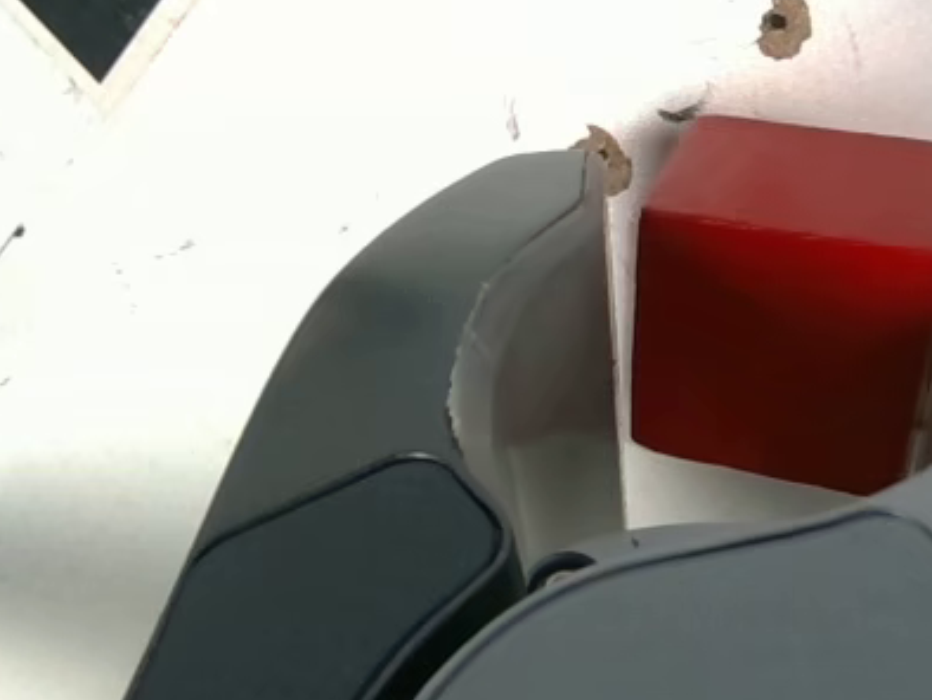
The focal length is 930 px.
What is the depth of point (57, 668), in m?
0.305
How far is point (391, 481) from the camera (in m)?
0.073
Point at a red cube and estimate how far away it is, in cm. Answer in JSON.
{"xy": [793, 296], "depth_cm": 11.6}
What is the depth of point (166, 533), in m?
0.253
